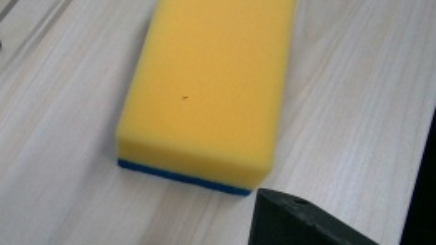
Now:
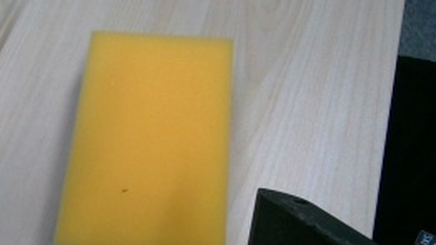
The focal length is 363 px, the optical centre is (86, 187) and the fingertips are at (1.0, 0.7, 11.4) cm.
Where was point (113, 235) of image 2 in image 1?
[171, 131]
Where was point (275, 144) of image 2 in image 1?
[326, 94]
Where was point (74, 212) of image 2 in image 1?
[137, 109]
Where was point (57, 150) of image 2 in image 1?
[119, 79]
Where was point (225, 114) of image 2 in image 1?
[285, 46]
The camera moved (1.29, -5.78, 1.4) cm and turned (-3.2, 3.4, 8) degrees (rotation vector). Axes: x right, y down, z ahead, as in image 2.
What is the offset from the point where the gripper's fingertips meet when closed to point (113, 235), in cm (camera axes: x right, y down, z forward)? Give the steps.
Match in image 1: (171, 131)
Lens distortion: small
With the camera's turn undone = (171, 131) rotated by (3.2, -3.4, -8) degrees = (139, 101)
Disparity in y = 101 - 235 = -134 px
Pixels from centre = 101 - 187 = -86 px
Depth = (focal length × move down - pixels from centre × move ahead) / disparity = (363 × (-5.78) - (-86) × 1.4) / (-134) = (-2098.14 - (-120.4)) / (-134) = -1977.74 / (-134) = 14.8 cm
Right of the camera = (x - centre x) × depth / focal length = (113 - 86) × 14.8 / 363 = 1.1 cm
Down from the camera = (y - centre y) × depth / focal length = (235 - 187) × 14.8 / 363 = 2.0 cm
Offset = (right, down, depth) - fingertips = (1.1, 2.0, 14.8) - (1.0, 0.7, 11.4) = (0.1, 1.3, 3.4) cm
Between the fingers? no
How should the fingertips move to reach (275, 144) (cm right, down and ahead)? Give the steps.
Match in image 1: (326, 94)
Lens distortion: small
With the camera's turn undone = (326, 94) rotated by (3.2, -3.4, -8) degrees = (284, 45)
Disparity in y = 45 - 144 = -99 px
Pixels from centre = 45 - 187 = -142 px
Depth = (focal length × move down - pixels from centre × move ahead) / disparity = (363 × (-5.78) - (-142) × 1.4) / (-99) = (-2098.14 - (-198.8)) / (-99) = -1899.34 / (-99) = 19.2 cm
Right of the camera = (x - centre x) × depth / focal length = (275 - 86) × 19.2 / 363 = 10.0 cm
Down from the camera = (y - centre y) × depth / focal length = (144 - 187) × 19.2 / 363 = -2.3 cm
Offset = (right, down, depth) - fingertips = (10.0, -2.3, 19.2) - (1.0, 0.7, 11.4) = (9.0, -3.0, 7.8) cm
Between the fingers? no
